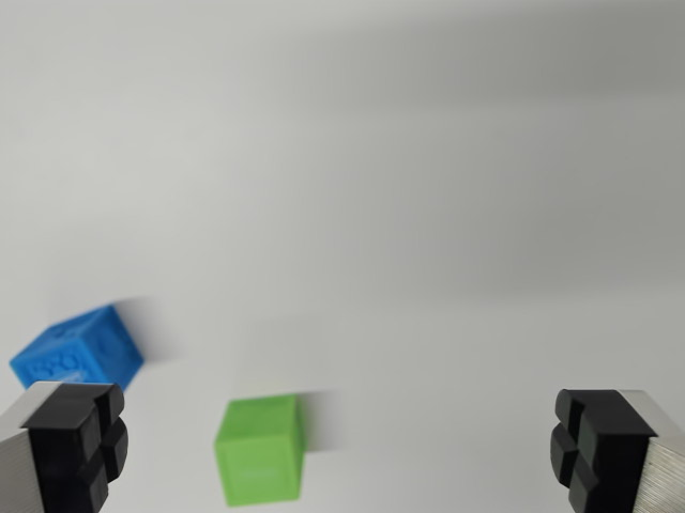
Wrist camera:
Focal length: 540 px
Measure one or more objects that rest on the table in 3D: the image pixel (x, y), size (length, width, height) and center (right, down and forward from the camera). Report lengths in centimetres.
1. green block: [260, 444], [5.9, 5.8, 4.9], [-5.8, 14.3, 41.2] cm

